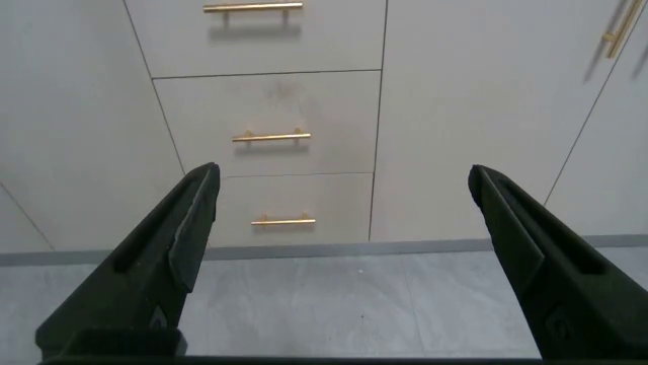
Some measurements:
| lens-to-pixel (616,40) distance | 600 millimeters |
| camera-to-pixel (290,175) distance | 768 millimeters |
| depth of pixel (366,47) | 589 millimeters |
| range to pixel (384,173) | 783 millimeters |
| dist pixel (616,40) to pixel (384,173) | 492 millimeters |
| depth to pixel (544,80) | 660 millimeters |
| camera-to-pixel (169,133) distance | 672 millimeters |
